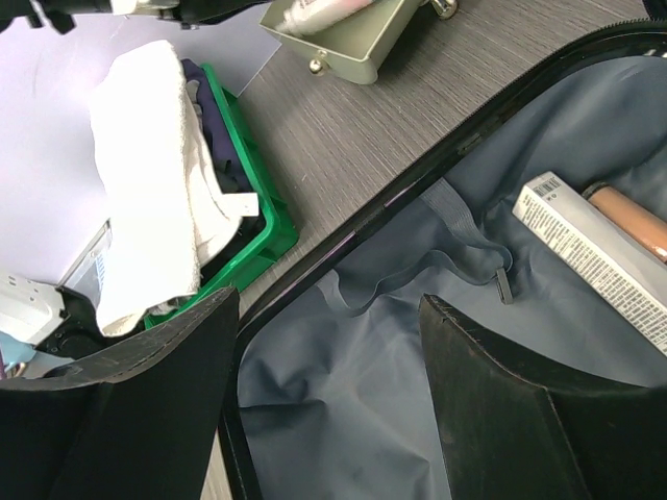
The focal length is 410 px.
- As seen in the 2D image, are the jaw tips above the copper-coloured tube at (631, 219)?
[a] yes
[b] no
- [b]
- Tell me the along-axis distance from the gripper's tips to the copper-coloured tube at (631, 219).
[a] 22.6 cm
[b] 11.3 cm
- [b]
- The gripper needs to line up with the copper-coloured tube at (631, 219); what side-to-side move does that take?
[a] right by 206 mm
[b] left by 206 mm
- [a]
